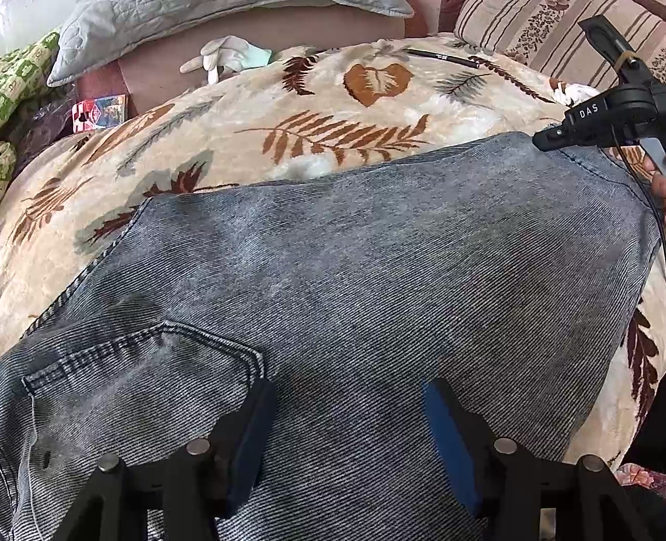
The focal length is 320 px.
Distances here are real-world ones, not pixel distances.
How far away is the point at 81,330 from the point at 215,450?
0.121 m

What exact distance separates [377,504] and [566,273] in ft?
0.499

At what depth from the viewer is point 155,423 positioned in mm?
107

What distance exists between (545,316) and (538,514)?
0.109 meters

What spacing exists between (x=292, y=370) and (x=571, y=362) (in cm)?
12.5

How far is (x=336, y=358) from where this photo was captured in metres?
0.128

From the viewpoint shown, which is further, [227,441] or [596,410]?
[596,410]

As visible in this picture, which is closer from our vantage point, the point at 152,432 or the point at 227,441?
the point at 227,441

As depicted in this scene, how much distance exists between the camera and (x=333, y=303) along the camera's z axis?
14.7 centimetres

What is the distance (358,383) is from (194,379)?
0.071 metres

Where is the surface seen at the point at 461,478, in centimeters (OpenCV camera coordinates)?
(3.3, 5.3, 6.4)

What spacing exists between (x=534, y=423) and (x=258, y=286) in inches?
5.50

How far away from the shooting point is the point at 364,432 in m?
0.105

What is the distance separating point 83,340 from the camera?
0.125 m

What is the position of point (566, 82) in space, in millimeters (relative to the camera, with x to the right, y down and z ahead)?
(407, -357, 382)

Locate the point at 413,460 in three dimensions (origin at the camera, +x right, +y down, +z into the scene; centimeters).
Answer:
(2.8, 6.6, 9.4)

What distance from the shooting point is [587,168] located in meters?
0.225

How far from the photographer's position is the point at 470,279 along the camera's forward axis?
147mm

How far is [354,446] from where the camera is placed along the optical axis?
0.101 m

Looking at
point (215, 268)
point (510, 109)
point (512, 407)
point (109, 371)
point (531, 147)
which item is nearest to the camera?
point (512, 407)

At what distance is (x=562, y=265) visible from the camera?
147mm

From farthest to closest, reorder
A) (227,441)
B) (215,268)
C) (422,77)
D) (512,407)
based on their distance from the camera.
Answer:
(422,77)
(215,268)
(512,407)
(227,441)

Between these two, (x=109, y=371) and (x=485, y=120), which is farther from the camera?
(x=485, y=120)
